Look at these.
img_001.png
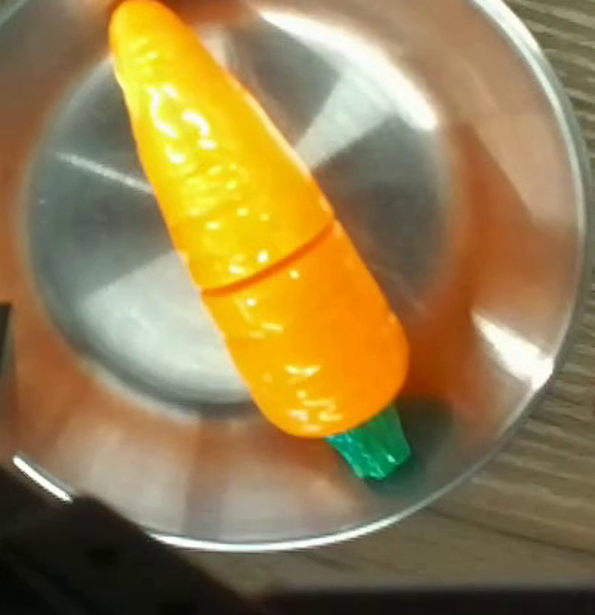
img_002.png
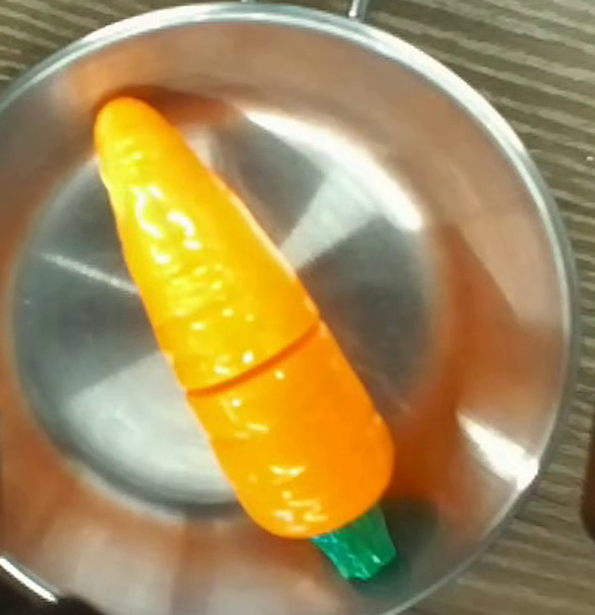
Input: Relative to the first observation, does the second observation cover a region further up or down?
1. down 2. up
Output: 2
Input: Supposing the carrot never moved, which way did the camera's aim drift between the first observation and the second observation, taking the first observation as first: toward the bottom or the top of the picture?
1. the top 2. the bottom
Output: 1
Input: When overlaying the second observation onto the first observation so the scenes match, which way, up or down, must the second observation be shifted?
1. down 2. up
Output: 2
